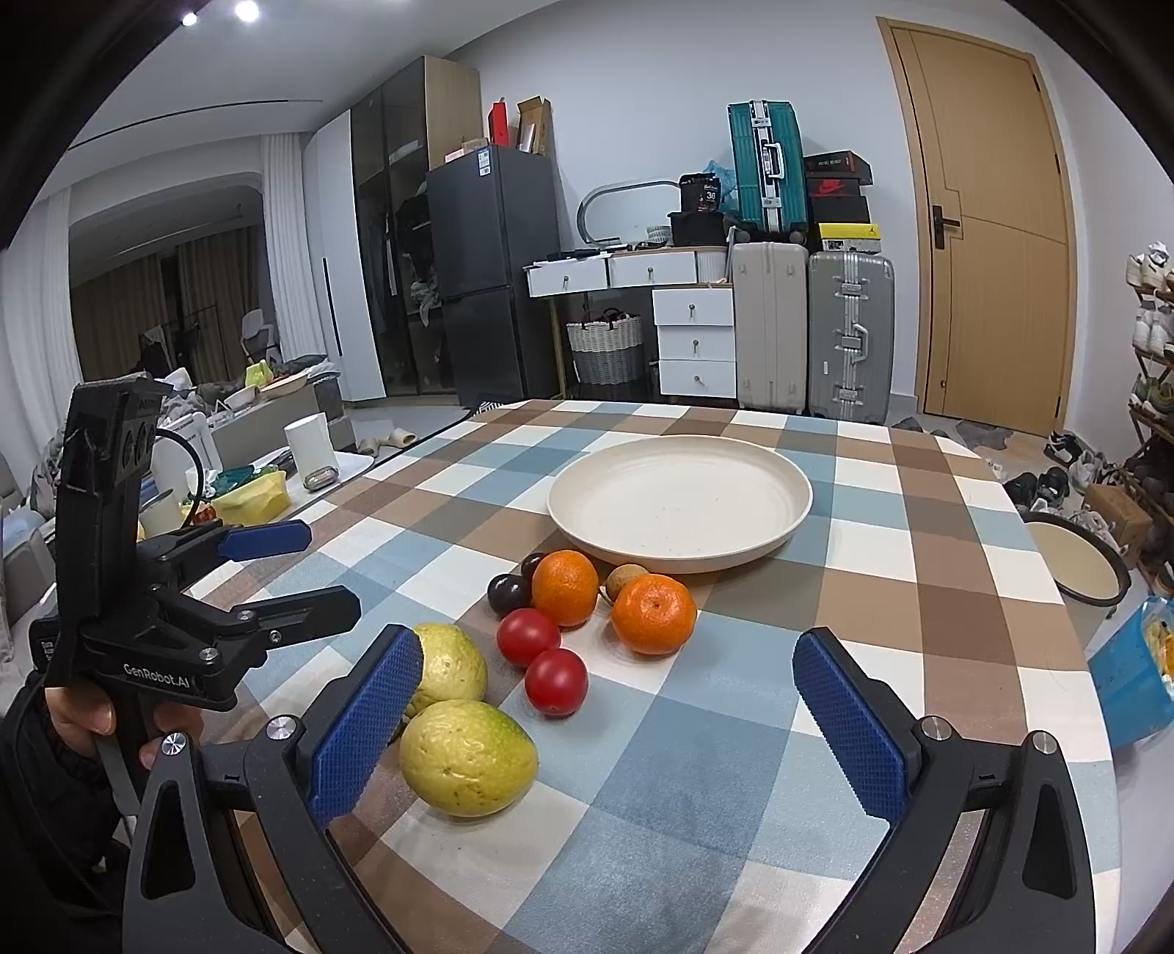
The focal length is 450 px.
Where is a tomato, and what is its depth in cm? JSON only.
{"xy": [556, 677], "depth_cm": 18.4}
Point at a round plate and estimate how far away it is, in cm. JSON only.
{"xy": [666, 505], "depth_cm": 35.0}
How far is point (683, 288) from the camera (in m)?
1.68
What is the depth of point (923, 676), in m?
0.18
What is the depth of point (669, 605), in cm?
21.1
